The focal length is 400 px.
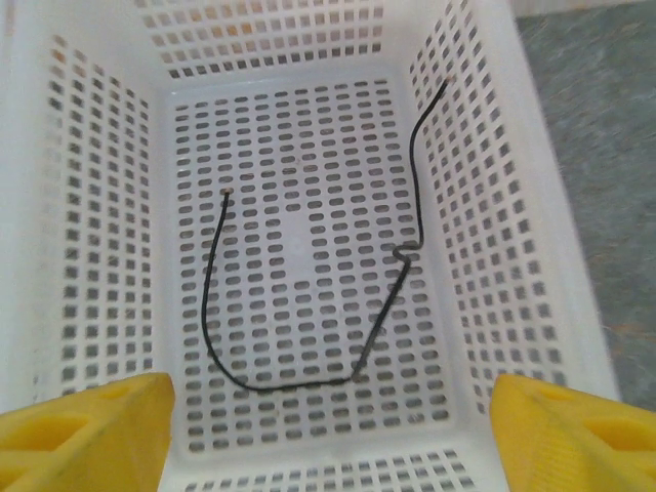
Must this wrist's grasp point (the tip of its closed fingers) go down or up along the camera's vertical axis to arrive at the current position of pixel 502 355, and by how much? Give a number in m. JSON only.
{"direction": "down", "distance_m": 0.026}

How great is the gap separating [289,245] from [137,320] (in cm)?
10.8

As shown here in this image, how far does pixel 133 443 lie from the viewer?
2.99 inches

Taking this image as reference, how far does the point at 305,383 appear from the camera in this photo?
0.259m

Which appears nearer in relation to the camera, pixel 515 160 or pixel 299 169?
pixel 515 160

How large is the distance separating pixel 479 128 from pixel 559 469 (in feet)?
0.643

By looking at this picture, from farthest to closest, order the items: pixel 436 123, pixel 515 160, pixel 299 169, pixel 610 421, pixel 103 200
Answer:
pixel 299 169 > pixel 436 123 > pixel 103 200 > pixel 515 160 > pixel 610 421

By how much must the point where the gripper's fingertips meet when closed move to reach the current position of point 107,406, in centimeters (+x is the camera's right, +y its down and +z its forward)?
(-4.2, -0.5, -2.0)

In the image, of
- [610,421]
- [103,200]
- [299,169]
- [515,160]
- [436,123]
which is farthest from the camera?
[299,169]

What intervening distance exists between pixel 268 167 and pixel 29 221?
151 millimetres

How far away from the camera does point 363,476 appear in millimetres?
224

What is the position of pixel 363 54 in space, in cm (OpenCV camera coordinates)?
(2.4, -14.5, 30.9)

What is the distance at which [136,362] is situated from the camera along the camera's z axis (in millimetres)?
243

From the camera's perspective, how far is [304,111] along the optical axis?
1.017 feet

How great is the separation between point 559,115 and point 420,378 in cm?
22.9

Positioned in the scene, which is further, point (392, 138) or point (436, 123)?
point (392, 138)

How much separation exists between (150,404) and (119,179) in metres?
0.214

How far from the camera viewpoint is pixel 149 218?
276 mm

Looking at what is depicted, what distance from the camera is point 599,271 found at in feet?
0.923

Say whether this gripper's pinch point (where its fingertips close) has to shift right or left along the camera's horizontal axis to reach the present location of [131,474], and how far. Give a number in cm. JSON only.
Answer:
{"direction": "left", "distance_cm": 3.8}

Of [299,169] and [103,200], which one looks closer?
[103,200]

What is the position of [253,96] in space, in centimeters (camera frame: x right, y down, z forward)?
(-6.2, -11.4, 31.4)

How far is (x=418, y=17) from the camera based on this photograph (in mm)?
272

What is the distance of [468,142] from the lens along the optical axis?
24.0cm

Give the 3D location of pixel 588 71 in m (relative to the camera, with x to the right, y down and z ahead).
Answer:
(0.207, -0.138, 0.319)

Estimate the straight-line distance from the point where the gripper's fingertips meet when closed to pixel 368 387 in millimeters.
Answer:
179

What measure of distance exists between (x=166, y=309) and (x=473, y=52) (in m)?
0.250
